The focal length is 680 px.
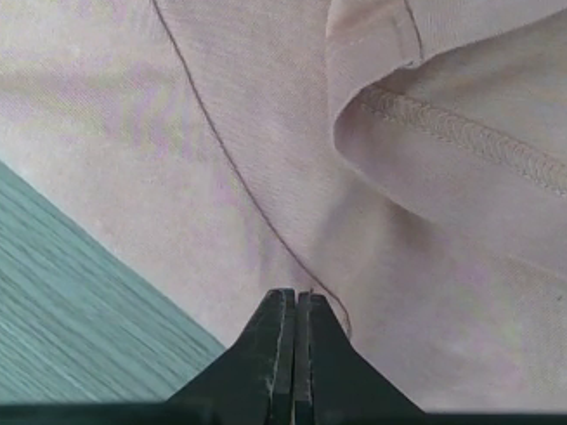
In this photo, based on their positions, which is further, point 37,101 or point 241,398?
point 37,101

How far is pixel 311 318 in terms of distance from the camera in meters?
0.12

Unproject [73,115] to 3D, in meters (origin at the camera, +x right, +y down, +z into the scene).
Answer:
(-0.055, -0.025, 0.181)

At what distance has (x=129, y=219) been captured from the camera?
0.622 feet

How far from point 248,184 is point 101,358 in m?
0.08

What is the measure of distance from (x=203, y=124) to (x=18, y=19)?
0.174 feet

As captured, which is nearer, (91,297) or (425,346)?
(425,346)

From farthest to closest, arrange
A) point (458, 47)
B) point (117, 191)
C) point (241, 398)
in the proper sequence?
point (117, 191) → point (458, 47) → point (241, 398)

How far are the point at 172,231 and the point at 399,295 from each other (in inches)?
2.53

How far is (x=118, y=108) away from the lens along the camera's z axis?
0.18m

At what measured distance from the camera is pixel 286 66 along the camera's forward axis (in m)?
0.17

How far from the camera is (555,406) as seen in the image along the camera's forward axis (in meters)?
0.18

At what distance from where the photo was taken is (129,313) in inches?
8.09

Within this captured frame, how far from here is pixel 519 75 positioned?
16.7 cm

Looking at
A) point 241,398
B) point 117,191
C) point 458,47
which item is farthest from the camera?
point 117,191

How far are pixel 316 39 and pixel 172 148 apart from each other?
0.153 feet

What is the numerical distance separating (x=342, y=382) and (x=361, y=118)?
0.302 feet

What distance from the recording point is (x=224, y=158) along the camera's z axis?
0.586ft

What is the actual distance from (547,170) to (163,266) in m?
0.11

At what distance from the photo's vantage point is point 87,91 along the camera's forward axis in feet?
0.59

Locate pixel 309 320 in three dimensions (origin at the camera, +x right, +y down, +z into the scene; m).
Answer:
(0.005, 0.019, 0.123)

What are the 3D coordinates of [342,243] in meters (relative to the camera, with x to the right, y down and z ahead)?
(0.016, 0.008, 0.180)

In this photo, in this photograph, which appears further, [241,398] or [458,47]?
[458,47]
